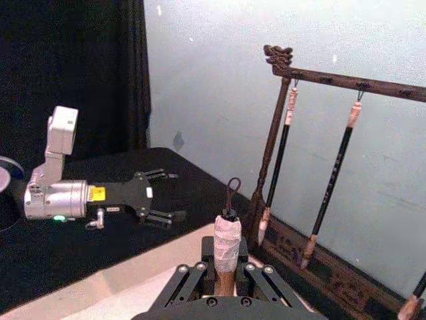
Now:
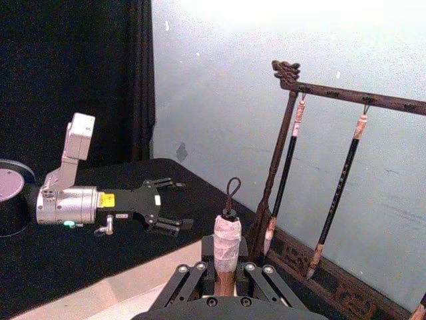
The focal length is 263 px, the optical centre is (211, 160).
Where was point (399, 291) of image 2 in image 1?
[394, 277]
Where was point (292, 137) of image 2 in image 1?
[285, 125]
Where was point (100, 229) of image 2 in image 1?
[90, 223]
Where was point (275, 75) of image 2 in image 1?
[267, 60]
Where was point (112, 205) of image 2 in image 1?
[103, 198]
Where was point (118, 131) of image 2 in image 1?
[113, 121]
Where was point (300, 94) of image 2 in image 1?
[293, 80]
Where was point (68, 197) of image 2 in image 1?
[56, 192]
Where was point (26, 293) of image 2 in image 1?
[20, 287]
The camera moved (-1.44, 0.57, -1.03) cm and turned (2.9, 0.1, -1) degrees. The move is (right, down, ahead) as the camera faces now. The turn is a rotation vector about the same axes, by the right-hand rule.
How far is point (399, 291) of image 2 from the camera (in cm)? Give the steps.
In image 1: (394, 277)
Lens distortion: small
Without the rotation = (394, 277) rotated by (-2.9, -0.1, 1) degrees = (396, 296)
Parallax in y = 296 - 291 = 5 px, too small to triangulate
Depth by eye ≈ 45.7 cm
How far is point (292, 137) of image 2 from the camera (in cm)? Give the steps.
In image 1: (285, 125)
Lens distortion: small
Without the rotation = (285, 125) rotated by (-2.9, -0.1, 1) degrees = (285, 140)
Parallax in x = 285 - 292 = -7 px, too small to triangulate
Depth by eye ≈ 38.0 cm
